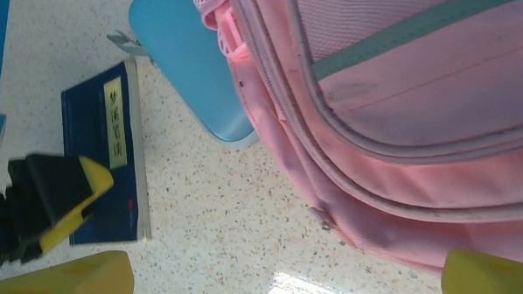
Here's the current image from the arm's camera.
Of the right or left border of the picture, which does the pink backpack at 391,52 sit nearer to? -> right
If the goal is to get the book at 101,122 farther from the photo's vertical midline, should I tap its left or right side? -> right
